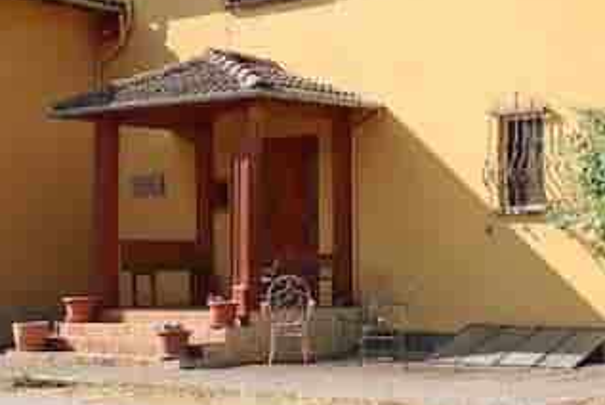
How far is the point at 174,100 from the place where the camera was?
51.7 ft

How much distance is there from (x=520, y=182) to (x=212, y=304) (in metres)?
3.77

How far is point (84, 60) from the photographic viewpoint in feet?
65.2

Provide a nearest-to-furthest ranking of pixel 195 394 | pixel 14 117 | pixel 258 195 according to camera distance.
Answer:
pixel 195 394
pixel 258 195
pixel 14 117

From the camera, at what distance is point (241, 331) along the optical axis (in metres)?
15.4

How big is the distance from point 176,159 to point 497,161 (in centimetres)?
496

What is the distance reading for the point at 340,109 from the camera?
16877 millimetres

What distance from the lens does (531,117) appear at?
15.9 m

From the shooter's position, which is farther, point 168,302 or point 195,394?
point 168,302

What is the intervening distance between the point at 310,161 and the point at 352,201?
109cm

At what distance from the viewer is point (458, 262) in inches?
643

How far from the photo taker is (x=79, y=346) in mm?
16137

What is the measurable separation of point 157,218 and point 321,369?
5.37 meters

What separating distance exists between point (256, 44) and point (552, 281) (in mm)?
5314

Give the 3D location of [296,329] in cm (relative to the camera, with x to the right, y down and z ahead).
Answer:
(-7, 142, 1586)

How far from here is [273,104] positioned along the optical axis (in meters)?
16.0

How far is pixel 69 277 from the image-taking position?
62.9 feet

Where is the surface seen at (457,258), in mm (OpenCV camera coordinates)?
(1797, 651, 16366)

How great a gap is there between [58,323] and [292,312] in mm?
2876

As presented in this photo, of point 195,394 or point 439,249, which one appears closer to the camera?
point 195,394

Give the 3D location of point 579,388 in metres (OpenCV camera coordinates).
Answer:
(2.45, 1.64, 12.53)

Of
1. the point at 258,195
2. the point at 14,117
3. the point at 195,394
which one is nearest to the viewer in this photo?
the point at 195,394

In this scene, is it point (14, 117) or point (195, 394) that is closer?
point (195, 394)
